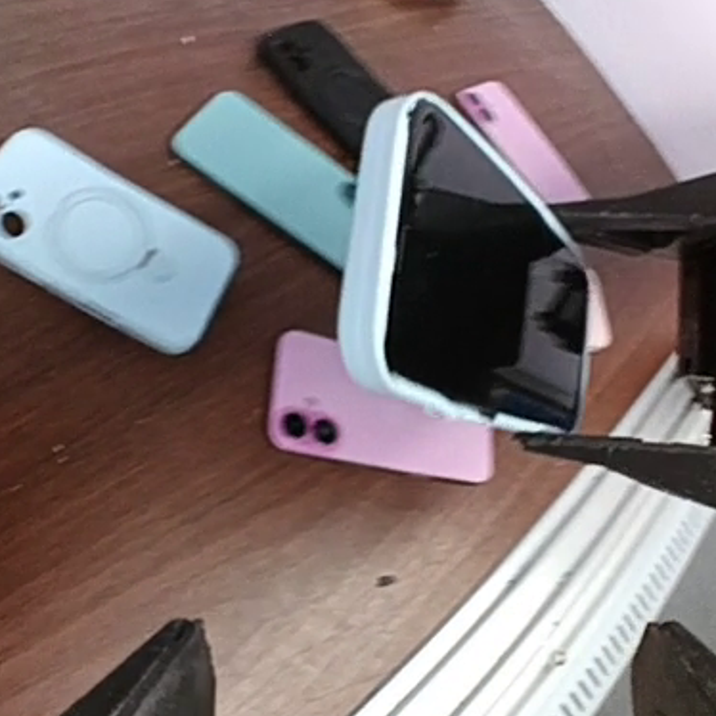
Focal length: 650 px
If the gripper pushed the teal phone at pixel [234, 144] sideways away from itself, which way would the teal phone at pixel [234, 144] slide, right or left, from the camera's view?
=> left
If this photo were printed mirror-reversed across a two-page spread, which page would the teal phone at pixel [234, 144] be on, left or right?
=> right
